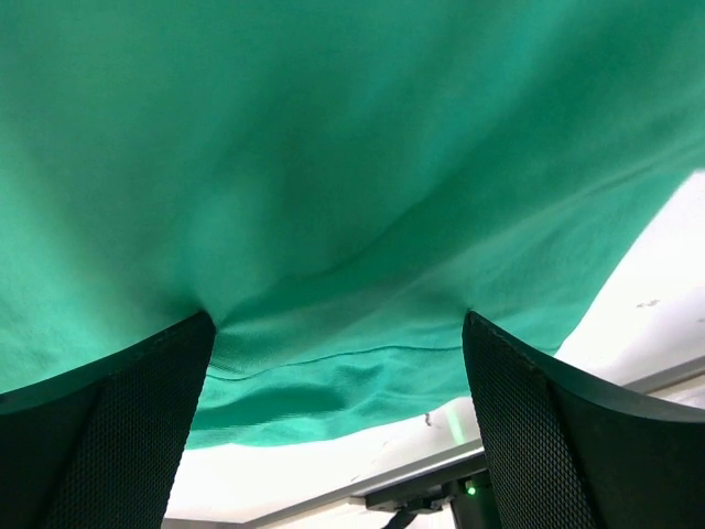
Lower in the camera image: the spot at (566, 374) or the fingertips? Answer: the spot at (566, 374)
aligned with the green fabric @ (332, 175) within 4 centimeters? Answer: no
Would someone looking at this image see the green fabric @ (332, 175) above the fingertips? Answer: yes
